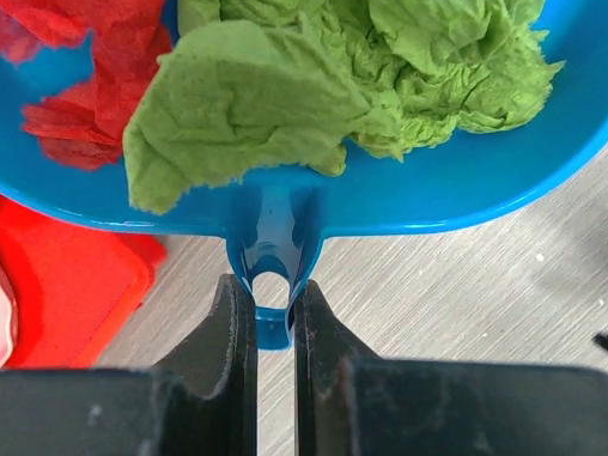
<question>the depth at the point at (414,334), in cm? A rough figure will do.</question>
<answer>Its depth is about 42 centimetres.</answer>
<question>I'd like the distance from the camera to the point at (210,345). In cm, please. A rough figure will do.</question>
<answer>It's about 9 centimetres away.</answer>
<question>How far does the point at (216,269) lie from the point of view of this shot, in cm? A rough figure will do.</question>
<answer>I'd say 44 centimetres.</answer>
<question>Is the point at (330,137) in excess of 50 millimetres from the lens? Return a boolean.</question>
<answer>true</answer>
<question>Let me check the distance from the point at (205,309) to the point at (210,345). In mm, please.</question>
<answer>approx 376 millimetres</answer>
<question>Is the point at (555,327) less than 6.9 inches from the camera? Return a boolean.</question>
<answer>false</answer>
